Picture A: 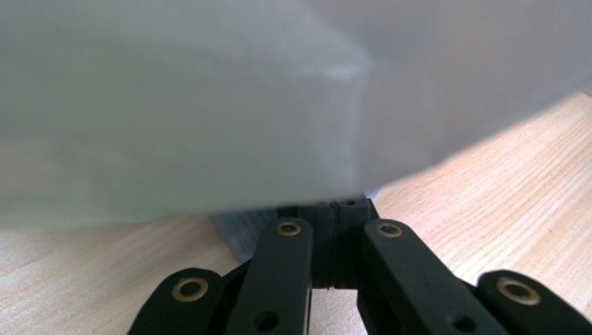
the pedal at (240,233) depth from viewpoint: 10 cm
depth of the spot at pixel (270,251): 7 cm
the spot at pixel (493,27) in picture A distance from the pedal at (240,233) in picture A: 19 cm
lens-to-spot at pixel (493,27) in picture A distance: 18 cm
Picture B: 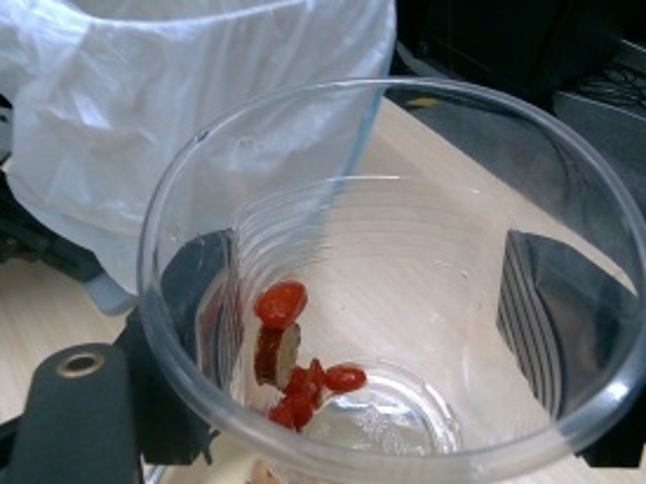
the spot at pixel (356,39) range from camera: 29 cm
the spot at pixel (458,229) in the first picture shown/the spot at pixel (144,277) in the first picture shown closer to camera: the spot at pixel (144,277) in the first picture shown
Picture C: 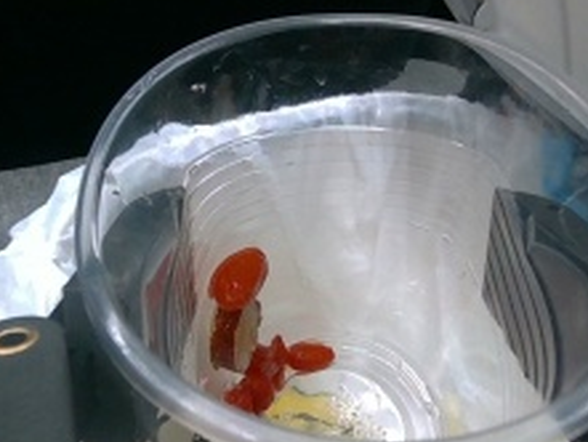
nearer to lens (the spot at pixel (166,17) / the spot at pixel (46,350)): the spot at pixel (46,350)
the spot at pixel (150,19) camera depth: 104 cm
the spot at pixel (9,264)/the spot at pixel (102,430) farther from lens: the spot at pixel (9,264)
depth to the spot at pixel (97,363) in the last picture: 7 cm
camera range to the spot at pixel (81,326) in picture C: 8 cm
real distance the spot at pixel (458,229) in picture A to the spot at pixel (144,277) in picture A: 13 cm
